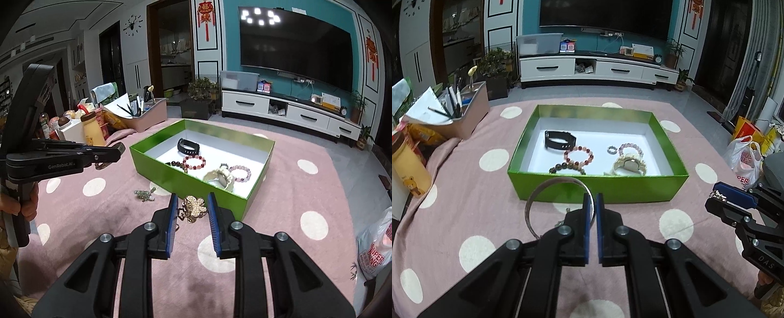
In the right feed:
- Between the pale watch located at (x=630, y=166) and the spot at (x=648, y=62), what's the distance?
[a] 125 centimetres
[b] 197 centimetres
- b
- the depth at the pale watch located at (x=630, y=166)?
[a] 68 centimetres
[b] 32 centimetres
[c] 145 centimetres
[d] 15 centimetres
- b
- How far is the spot at (x=735, y=149) to the spot at (x=589, y=268)?
[a] 34 centimetres
[b] 20 centimetres
[c] 60 centimetres
[d] 106 centimetres
- d
- I need to know which of the spot at (x=648, y=62) and the spot at (x=589, y=268) is farther from the camera.
[a] the spot at (x=648, y=62)
[b] the spot at (x=589, y=268)
- a
- Which one is deeper in the image, the spot at (x=514, y=109) or the spot at (x=735, y=149)?
[a] the spot at (x=735, y=149)
[b] the spot at (x=514, y=109)
- a
- Depth to the spot at (x=576, y=230), please.
[a] 4 centimetres
[b] 8 centimetres
[c] 35 centimetres
[d] 17 centimetres
- b
